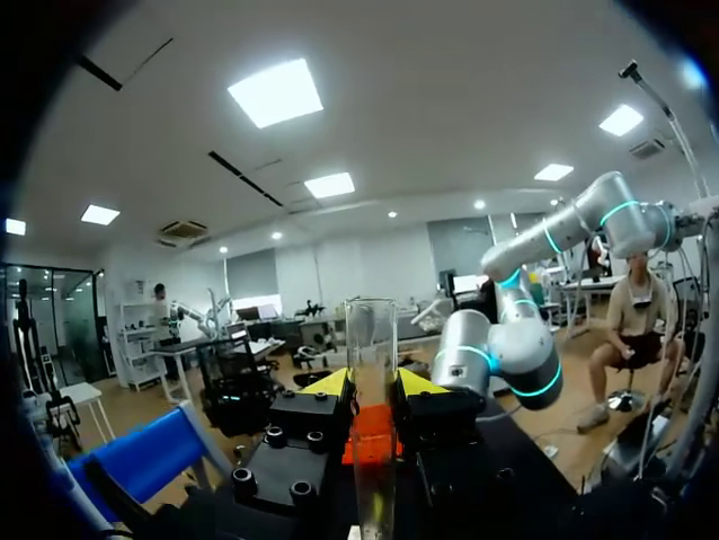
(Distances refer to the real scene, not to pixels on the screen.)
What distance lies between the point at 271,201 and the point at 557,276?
5.27 metres

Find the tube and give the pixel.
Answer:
[371, 338]

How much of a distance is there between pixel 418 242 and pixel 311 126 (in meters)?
3.94

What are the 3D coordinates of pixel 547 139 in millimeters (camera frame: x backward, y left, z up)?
(-1977, -2321, 1706)

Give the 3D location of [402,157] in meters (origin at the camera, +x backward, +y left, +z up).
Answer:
(-2.658, -0.512, 1.380)

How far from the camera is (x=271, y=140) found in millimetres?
1927

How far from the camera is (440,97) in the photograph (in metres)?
1.58

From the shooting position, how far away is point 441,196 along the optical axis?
383.7 cm

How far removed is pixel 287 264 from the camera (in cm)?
556.6

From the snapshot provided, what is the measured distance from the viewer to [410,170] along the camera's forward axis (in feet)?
9.97

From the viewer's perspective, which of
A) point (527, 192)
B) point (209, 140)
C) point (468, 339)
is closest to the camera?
point (468, 339)

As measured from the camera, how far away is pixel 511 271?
22.74 inches

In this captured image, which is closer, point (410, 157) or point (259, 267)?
point (410, 157)

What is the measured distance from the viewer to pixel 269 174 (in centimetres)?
254.2

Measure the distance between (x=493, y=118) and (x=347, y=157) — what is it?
1.67 m

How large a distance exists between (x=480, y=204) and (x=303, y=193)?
136.85 inches

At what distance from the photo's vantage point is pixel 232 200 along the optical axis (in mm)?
2903

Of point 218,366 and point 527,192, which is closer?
point 218,366
